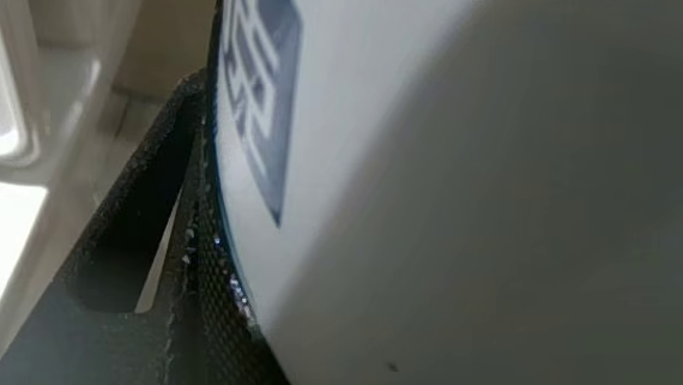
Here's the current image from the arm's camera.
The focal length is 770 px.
<question>Estimate, in the real 3D scene, the distance from the point at 72,79 to the point at 28,126.</question>
<answer>6.6 centimeters</answer>
<question>Estimate, in the real 3D scene, the distance from the point at 13,25 to the point at 0,65.</question>
<answer>2.1 centimeters</answer>
<question>Which of the point at 72,79 and the point at 13,25 is the camera farther from?</question>
<answer>the point at 72,79</answer>
<question>What's the distance from my viewpoint to the point at 0,65?</question>
<answer>35.5 centimeters</answer>
